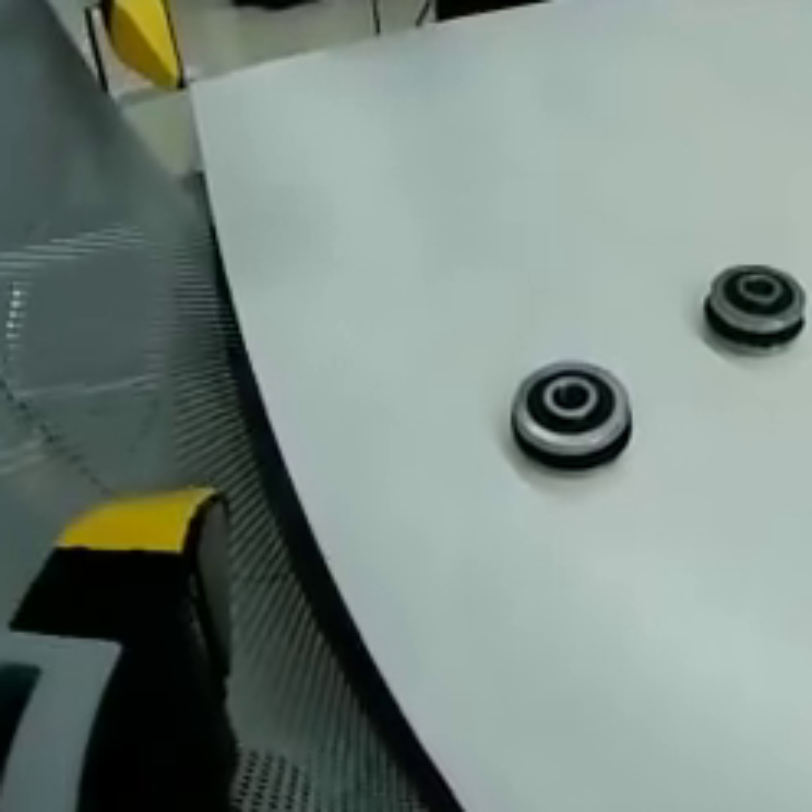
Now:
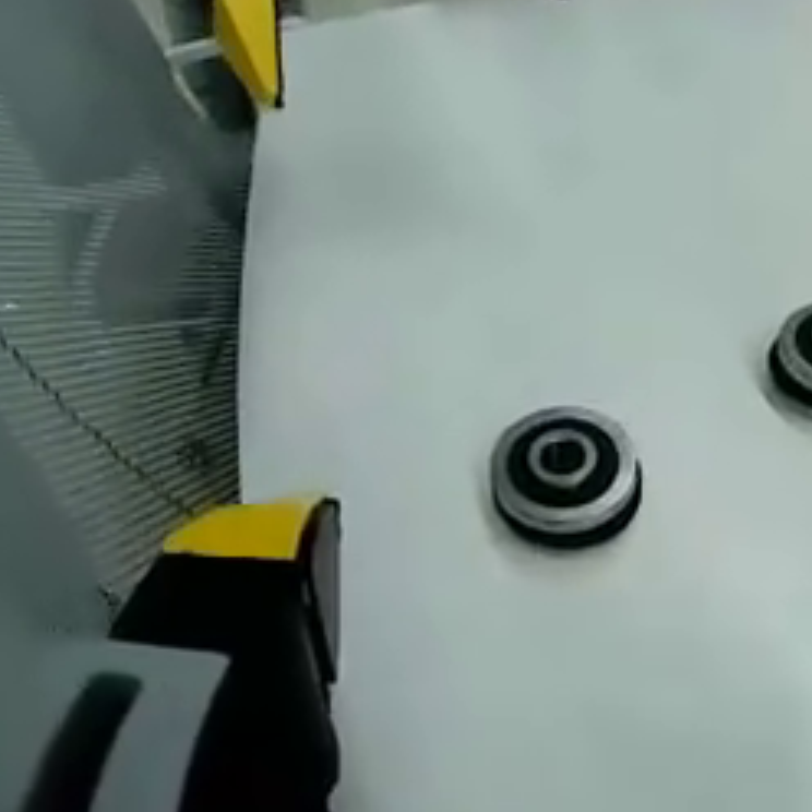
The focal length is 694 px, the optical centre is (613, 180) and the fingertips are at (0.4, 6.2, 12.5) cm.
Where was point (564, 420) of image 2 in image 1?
[569, 371]
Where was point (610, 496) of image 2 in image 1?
[610, 423]
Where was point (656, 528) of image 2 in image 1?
[646, 449]
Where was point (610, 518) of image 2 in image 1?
[613, 441]
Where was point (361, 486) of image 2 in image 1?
[386, 441]
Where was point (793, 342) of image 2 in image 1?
[722, 294]
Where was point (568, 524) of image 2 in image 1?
[581, 448]
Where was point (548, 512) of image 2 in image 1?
[564, 439]
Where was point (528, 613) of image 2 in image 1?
[555, 532]
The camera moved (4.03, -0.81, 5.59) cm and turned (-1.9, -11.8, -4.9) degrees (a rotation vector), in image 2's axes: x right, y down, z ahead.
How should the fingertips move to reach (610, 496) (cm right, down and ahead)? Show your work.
Match in image 1: (610, 423)
Lens distortion: significant, but it mostly cancels in the depth
Corrected for the turn = (610, 423) rotated by (1.9, 11.8, 4.9) degrees = (734, 406)
Parallax in x = 734 − 610 = 124 px
Pixels from centre = 734 − 613 = 121 px
Depth = (focal length × move right − pixels from centre × move ahead) / parallax = (694 × 4.03 − 121 × 5.59) / 124 = (2796.82 − 676.39) / 124 = 2120.43 / 124 = 17.1 cm
Right of the camera ≈ -0.1 cm
Down from the camera ≈ 8.4 cm
From the fingertips = (right, down, depth) − fingertips = (-0.1, 8.4, 17.1) − (0.4, 6.2, 12.5) = (-0.5, 2.2, 4.6) cm
Would closing now pinch that exact spot? no
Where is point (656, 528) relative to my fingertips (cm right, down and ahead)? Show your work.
Match in image 1: (646, 449)
Lens distortion: significant, but it mostly cancels in the depth
Corrected for the turn = (646, 449) rotated by (1.9, 11.8, 4.9) degrees = (768, 438)
Parallax in x = 768 − 656 = 112 px
Pixels from centre = 768 − 613 = 155 px
Depth = (focal length × move right − pixels from centre × move ahead) / parallax = (694 × 4.03 − 155 × 5.59) / 112 = (2796.82 − 866.45) / 112 = 1930.37 / 112 = 17.2 cm
Right of the camera ≈ 1.2 cm
Down from the camera ≈ 9.5 cm
From the fingertips = (right, down, depth) − fingertips = (1.2, 9.5, 17.2) − (0.4, 6.2, 12.5) = (0.8, 3.3, 4.7) cm
Would closing now pinch that exact spot? no
